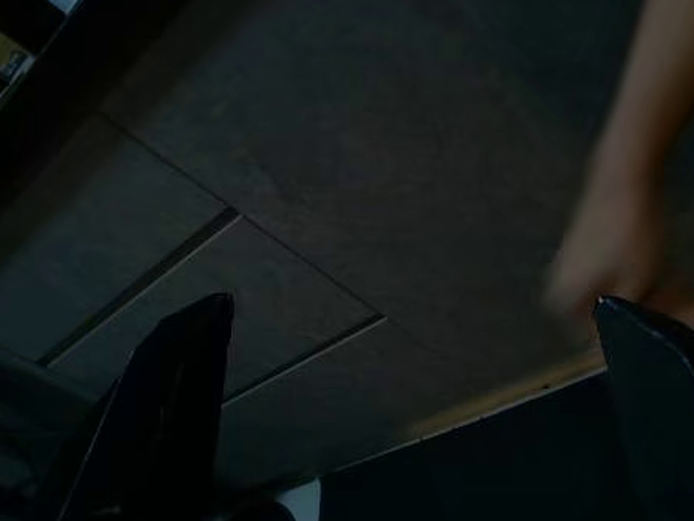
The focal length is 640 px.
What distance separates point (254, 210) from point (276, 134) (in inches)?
4.27

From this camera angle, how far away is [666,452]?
0.085 m

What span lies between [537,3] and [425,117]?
5.76 inches

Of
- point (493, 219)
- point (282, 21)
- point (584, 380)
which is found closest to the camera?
point (282, 21)

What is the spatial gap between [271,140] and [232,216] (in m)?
0.119

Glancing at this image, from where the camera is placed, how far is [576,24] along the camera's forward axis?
53.7cm

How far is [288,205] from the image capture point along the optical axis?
0.704 meters

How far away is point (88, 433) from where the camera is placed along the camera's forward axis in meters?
0.076

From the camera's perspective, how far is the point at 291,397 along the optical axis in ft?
3.255

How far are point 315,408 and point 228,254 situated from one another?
1.175 ft

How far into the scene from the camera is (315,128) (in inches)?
24.71

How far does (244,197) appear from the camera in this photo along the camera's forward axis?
2.291 feet

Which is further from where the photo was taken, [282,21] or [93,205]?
[93,205]

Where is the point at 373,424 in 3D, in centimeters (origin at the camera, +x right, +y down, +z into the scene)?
(4.7, 26.6, 104.6)

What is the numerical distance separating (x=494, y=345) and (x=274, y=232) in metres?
0.361

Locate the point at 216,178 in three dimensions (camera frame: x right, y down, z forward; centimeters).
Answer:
(-13.9, -8.9, 68.0)

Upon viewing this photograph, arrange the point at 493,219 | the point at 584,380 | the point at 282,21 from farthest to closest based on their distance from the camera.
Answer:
the point at 584,380
the point at 493,219
the point at 282,21

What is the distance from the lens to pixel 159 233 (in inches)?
29.38

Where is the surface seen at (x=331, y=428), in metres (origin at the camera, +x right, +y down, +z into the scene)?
(-0.023, 0.277, 1.060)

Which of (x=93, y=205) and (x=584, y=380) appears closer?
(x=93, y=205)

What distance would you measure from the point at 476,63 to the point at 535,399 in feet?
1.988

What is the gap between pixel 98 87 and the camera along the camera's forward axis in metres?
0.597

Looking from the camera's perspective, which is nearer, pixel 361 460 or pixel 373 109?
pixel 373 109
